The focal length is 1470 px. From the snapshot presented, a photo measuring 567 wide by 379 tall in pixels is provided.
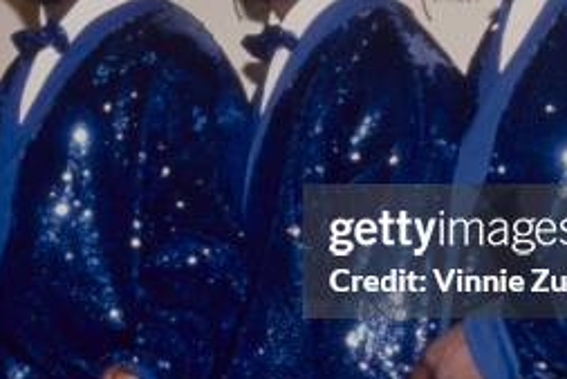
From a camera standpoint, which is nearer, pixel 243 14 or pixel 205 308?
pixel 205 308

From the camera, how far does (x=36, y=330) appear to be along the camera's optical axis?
2.00 m

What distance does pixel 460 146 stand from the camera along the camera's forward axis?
1.86 meters

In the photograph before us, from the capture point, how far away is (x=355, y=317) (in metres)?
1.82

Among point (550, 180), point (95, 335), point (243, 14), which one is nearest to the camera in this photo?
point (550, 180)

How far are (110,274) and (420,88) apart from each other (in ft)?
1.61

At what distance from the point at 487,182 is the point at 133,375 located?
0.50m

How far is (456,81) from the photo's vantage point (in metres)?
1.93

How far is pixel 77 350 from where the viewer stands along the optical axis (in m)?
1.99

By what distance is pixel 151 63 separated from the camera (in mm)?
2034

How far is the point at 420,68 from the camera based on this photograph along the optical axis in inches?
74.5

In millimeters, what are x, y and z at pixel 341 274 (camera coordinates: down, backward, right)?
(105, -1838, 72)

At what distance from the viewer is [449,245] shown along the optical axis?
181cm

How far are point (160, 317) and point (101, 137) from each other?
27cm

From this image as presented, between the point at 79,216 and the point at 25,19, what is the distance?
106 cm

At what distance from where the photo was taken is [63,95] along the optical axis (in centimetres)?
205

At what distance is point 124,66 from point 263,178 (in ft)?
0.86

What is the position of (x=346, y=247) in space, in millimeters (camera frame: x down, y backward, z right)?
(71, -1822, 77)

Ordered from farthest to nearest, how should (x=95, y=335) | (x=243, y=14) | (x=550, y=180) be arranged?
(x=243, y=14) > (x=95, y=335) > (x=550, y=180)

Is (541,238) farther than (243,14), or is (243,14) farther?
(243,14)

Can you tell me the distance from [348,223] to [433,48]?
0.94 ft

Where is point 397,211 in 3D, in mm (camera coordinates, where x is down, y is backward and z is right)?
(27, -1835, 141)

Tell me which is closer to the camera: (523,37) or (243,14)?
(523,37)
